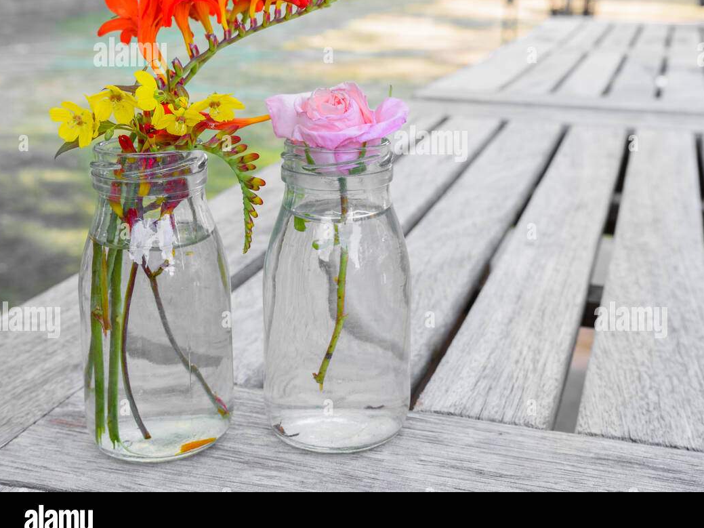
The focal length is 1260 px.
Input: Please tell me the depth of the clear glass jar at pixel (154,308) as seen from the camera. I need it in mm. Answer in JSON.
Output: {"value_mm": 561}
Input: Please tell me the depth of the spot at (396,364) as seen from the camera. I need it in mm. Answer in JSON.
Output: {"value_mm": 607}
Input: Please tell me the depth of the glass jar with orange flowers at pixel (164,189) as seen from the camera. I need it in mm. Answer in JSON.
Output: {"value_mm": 553}
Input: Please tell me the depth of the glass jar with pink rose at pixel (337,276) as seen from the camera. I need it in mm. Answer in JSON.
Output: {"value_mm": 581}
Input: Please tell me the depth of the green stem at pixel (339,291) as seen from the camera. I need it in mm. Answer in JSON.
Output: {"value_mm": 582}
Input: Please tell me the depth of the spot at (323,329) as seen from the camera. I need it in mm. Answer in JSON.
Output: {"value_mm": 589}
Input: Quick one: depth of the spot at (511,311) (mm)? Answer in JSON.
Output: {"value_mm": 781}
